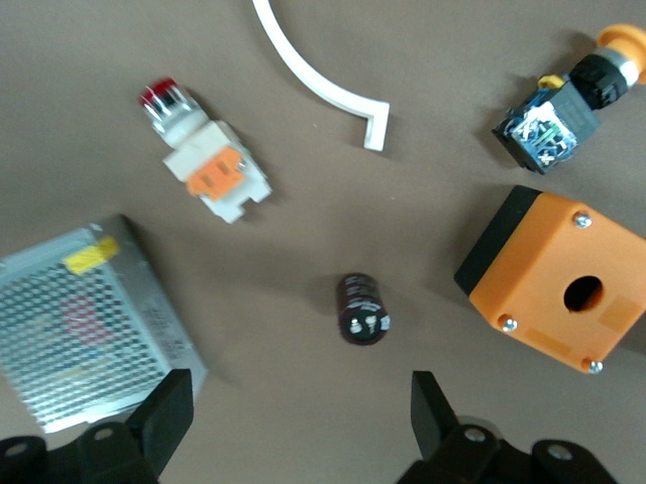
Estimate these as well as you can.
gripper lateral delta to the orange box near (552,277): 5.0 in right
gripper advance needed to reach the orange box near (552,277): 1.6 in
the capacitor near (363,310) forward distance from tips along the gripper's pointing direction: 2.4 in
horizontal and vertical fingertip correction for the capacitor near (363,310): 1.2 in right; 0.8 in up
